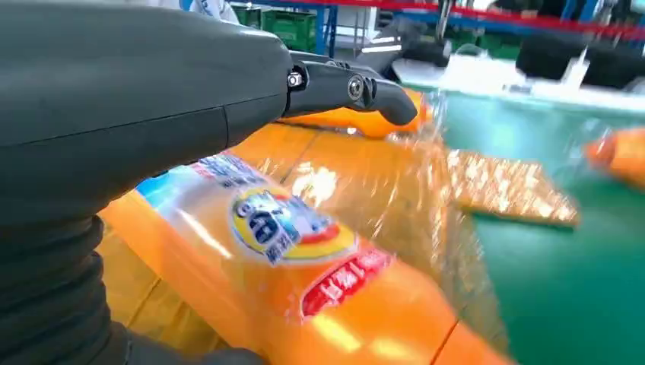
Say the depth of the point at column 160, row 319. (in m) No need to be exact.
0.19 metres
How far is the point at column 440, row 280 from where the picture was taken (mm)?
239 millimetres
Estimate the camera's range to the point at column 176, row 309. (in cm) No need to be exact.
20 centimetres
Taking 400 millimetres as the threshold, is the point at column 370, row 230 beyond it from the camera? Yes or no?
no
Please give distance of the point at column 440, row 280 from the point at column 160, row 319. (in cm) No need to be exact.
19 centimetres
